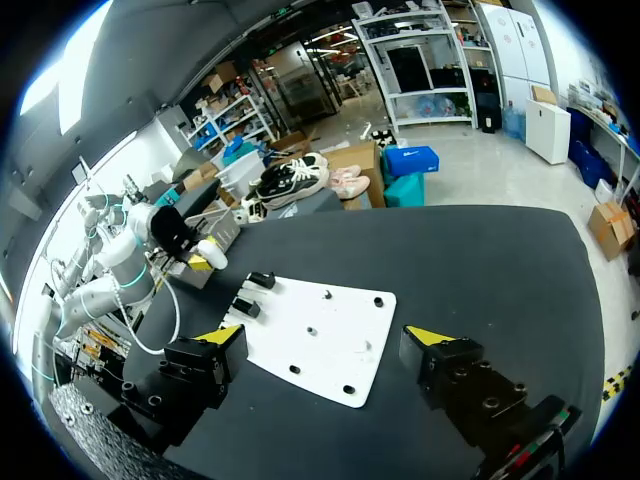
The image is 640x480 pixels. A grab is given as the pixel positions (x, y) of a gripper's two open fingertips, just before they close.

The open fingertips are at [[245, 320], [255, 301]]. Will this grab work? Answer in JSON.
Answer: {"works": true}

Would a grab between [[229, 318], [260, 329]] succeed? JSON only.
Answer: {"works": false, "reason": "misses"}

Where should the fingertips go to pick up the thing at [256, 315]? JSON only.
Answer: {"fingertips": [[237, 320], [250, 296]]}

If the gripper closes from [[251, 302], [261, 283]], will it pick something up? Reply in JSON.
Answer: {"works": false, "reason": "finger_hits_object"}

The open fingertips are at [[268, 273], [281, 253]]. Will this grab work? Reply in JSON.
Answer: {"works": false, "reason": "misses"}

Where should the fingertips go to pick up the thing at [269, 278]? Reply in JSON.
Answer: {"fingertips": [[261, 298], [268, 269]]}

